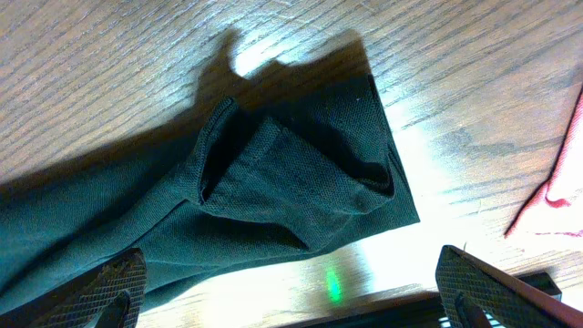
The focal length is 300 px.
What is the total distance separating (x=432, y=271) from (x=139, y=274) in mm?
241

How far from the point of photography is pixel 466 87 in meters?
0.136

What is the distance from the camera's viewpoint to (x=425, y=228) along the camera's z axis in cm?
21.0

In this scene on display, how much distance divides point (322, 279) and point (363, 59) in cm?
19.5

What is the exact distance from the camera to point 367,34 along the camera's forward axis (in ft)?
0.391

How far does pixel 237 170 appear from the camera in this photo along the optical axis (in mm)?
118

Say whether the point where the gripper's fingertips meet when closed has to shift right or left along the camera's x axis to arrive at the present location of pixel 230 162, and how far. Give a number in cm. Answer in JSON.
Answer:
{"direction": "left", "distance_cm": 2.3}

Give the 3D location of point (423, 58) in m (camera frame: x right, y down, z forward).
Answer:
(0.058, -0.045, 0.127)

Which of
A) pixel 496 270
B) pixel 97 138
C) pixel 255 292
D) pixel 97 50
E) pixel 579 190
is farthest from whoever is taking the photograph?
pixel 255 292

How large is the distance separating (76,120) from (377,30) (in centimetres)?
14.5

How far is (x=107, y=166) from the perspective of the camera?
0.504 ft

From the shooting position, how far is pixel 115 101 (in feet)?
0.449

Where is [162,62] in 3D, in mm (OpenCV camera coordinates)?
(-54, -43, 125)

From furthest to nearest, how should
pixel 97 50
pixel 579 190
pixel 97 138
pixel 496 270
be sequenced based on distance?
pixel 579 190 → pixel 97 138 → pixel 97 50 → pixel 496 270

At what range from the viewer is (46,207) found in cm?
15.8

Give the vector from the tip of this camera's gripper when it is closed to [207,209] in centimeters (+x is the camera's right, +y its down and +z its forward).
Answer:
(-3.3, -1.6, 2.7)

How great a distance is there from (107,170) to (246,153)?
8.5 centimetres

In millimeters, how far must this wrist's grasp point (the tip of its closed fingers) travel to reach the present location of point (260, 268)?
156

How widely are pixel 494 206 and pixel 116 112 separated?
0.233 m

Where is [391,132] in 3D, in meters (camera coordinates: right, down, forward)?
(0.053, -0.016, 0.152)

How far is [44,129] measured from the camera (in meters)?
0.146

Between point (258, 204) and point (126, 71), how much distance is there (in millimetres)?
81

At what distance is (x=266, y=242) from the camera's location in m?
0.151

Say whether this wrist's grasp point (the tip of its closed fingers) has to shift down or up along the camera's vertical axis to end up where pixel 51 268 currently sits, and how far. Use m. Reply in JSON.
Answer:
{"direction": "down", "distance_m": 0.030}

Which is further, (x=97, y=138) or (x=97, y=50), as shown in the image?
(x=97, y=138)

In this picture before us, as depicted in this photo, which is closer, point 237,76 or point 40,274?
point 237,76

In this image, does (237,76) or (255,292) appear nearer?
(237,76)
